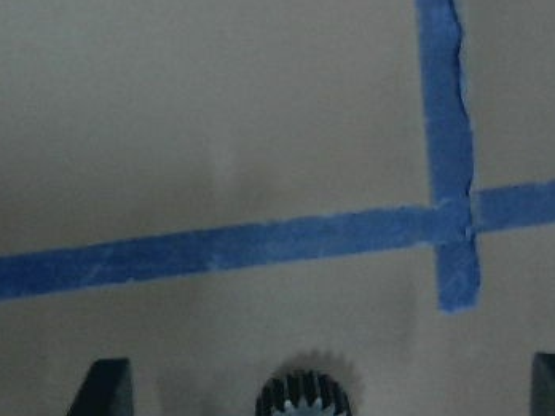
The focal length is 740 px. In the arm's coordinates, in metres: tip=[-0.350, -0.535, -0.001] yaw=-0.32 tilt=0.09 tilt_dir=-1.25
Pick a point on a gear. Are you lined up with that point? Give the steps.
Gear: pixel (303, 410)
Where the gripper would land: (324, 363)
Gap right in the image ≈ -0.005 m
Gap up in the image ≈ -0.009 m
Image right, in the arm's axes = (cos(yaw), sin(yaw)) = (cos(-0.32), sin(-0.32)) = (0.949, -0.315)
Image up, in the arm's axes = (-sin(yaw), cos(yaw)) = (0.315, 0.949)
Move = gap right · image right + gap up · image up = -0.005 · (0.949, -0.315) + (-0.009) · (0.315, 0.949) = (-0.008, -0.007) m
Goal = tip + move = (-0.350, -0.535) + (-0.008, -0.007) = (-0.358, -0.542) m
Length of the move = √((-0.008)² + (-0.007)²) = 0.011 m
Lined up (within 0.02 m)? 0.011 < 0.02, so yes
